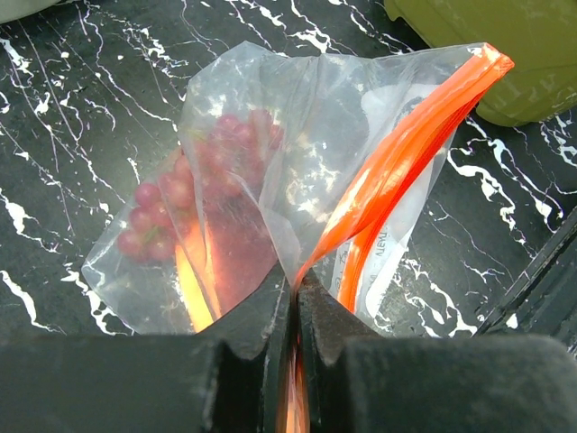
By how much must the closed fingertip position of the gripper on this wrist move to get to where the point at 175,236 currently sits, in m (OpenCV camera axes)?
(-0.095, -0.004, 0.173)

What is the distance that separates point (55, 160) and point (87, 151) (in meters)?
0.027

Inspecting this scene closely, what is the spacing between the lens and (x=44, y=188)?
1.087 feet

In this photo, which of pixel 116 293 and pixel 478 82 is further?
pixel 116 293

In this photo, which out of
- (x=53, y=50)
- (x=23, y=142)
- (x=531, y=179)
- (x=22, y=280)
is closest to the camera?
(x=22, y=280)

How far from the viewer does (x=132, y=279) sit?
0.321 metres

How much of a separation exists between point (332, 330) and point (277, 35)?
377mm

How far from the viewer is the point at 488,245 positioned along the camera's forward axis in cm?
36.7

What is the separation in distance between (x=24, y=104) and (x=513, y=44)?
415 mm

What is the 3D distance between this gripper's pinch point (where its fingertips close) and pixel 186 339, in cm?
11.1

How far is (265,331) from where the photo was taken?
0.267ft

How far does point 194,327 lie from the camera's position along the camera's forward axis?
309mm

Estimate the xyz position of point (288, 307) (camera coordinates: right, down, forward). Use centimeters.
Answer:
(0.0, 2.4, 10.4)

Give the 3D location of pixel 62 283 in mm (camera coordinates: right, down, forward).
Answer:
(-181, 54, 314)

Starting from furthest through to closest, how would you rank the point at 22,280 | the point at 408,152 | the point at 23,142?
1. the point at 23,142
2. the point at 22,280
3. the point at 408,152

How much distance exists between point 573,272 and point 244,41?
0.399m

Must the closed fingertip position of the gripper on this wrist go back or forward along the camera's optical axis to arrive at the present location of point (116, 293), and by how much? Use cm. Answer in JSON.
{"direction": "forward", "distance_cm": 16.8}

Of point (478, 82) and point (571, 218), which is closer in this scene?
point (478, 82)

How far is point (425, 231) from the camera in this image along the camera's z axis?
1.193 ft

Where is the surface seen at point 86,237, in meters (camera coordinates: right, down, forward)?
(-0.167, 0.018, 0.325)

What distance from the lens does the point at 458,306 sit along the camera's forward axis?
34.9 cm

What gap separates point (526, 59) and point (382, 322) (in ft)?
0.803

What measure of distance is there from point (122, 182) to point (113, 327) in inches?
4.78

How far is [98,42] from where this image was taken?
1.215ft

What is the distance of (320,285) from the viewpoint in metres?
0.114

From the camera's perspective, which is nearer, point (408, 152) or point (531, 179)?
point (408, 152)

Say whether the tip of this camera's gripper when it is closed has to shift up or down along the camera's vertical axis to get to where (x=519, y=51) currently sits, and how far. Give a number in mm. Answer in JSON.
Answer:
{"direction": "up", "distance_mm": 151}
